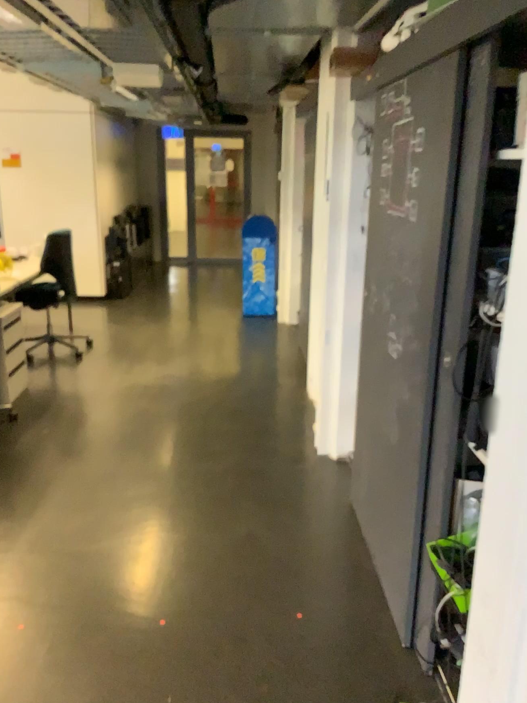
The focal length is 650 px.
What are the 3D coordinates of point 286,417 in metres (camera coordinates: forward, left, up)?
(4.25, -0.15, -0.43)

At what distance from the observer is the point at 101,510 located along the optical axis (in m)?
3.07

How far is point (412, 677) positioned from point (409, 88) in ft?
6.25

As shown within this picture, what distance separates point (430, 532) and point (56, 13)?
220 cm

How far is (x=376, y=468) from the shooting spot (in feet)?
8.58

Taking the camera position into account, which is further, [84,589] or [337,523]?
[337,523]

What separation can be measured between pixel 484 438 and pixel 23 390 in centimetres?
352

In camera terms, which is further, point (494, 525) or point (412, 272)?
point (412, 272)

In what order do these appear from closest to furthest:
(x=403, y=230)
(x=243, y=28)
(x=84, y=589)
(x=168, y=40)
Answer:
(x=403, y=230)
(x=84, y=589)
(x=243, y=28)
(x=168, y=40)

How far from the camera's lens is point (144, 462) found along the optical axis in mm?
3563

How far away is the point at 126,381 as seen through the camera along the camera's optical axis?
4.72 m

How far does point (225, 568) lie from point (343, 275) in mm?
1512

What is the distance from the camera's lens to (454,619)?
197 centimetres

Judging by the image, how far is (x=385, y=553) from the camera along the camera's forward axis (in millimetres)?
2511

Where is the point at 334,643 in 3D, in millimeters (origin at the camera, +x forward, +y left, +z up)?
(2228, -243, -1004)

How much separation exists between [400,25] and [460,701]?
82.7 inches

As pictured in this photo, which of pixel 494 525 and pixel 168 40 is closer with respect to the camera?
pixel 494 525

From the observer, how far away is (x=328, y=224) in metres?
3.36

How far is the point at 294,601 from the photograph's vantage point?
2445 mm

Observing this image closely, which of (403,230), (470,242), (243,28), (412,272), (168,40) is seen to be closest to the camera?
(470,242)

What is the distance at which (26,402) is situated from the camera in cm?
432

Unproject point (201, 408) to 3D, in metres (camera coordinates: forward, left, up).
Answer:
(4.33, 0.41, -0.38)

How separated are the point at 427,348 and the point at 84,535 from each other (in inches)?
69.7
